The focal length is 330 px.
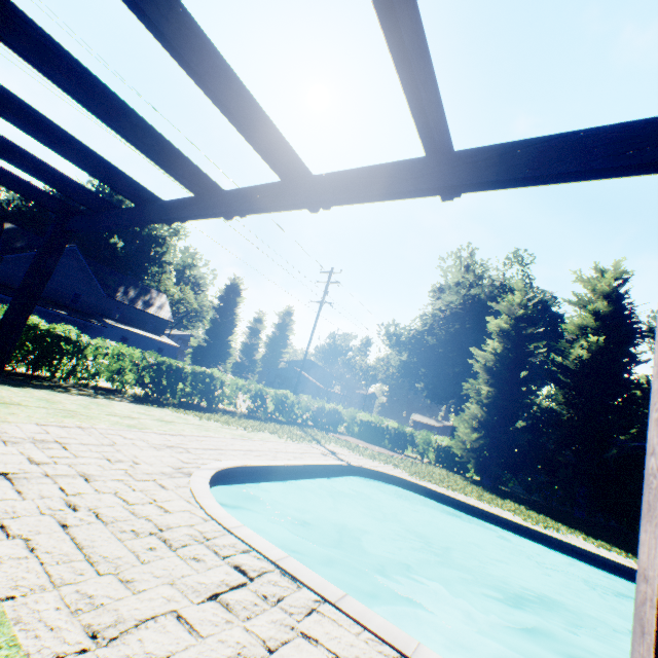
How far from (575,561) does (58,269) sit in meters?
51.7

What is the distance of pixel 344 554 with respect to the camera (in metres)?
11.8

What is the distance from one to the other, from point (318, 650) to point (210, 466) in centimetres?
469

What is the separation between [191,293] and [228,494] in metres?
59.6

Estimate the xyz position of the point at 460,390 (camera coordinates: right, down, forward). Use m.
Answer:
(15.65, 7.30, 39.28)

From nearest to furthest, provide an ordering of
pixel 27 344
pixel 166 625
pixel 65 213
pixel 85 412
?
pixel 166 625 < pixel 65 213 < pixel 85 412 < pixel 27 344

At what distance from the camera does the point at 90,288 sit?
42.6m

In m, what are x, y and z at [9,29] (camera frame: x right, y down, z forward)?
(-1.36, -1.28, 1.41)

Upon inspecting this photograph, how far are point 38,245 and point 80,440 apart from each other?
1886 inches

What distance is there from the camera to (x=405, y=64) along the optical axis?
1031 mm

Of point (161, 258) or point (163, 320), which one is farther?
point (161, 258)

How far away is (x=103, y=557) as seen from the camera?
311 centimetres

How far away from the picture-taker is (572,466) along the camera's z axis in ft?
56.3

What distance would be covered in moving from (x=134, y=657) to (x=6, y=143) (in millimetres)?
3856

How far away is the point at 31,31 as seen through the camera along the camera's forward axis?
146cm

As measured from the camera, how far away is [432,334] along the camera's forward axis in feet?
125

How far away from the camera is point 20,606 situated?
7.68ft

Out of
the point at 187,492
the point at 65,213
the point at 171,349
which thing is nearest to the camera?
the point at 65,213

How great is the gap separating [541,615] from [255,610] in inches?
448

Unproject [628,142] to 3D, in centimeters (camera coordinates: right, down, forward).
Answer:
(90, -56, 98)

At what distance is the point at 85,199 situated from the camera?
3018 mm

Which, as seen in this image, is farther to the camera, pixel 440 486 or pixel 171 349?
pixel 171 349

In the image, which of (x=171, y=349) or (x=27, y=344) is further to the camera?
(x=171, y=349)
